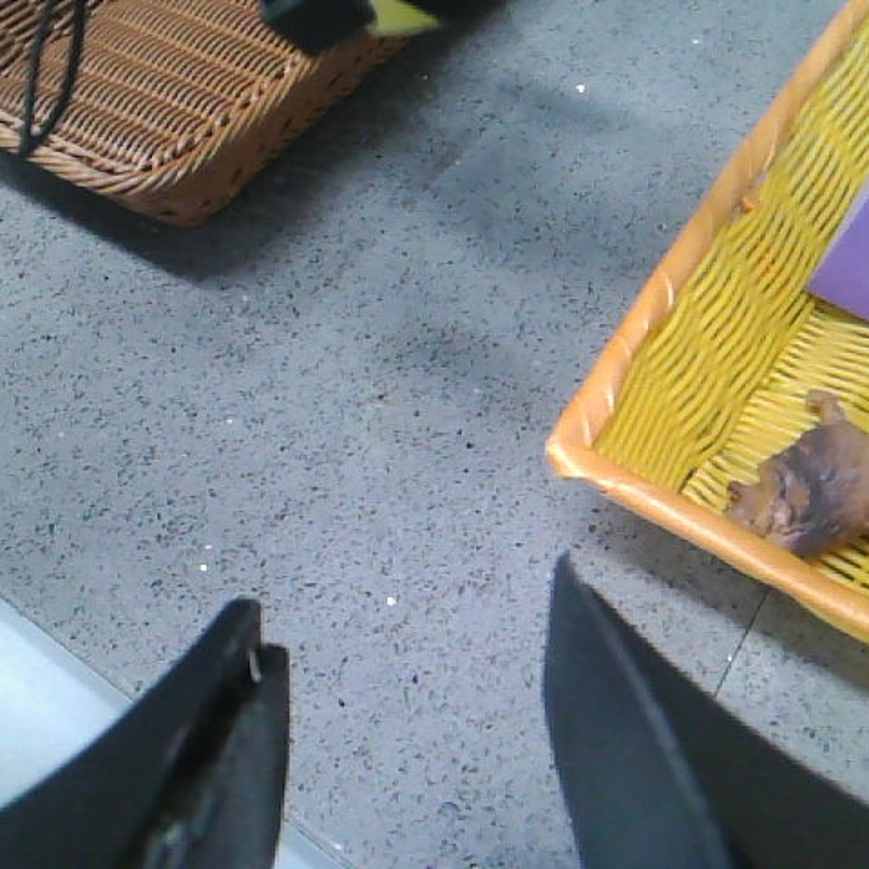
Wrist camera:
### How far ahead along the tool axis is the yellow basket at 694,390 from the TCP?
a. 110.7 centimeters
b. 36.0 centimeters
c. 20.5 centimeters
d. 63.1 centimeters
c

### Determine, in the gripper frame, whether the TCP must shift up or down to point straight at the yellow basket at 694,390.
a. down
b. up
a

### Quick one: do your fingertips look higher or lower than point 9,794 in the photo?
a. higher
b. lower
a

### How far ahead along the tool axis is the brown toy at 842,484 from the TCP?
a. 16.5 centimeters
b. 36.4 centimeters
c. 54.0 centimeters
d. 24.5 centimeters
a

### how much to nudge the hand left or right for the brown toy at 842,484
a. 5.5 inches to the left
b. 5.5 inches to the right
b

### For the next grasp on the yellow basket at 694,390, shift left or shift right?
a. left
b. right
b

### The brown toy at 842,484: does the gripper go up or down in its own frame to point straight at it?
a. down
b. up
a

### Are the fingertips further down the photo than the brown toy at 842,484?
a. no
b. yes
b

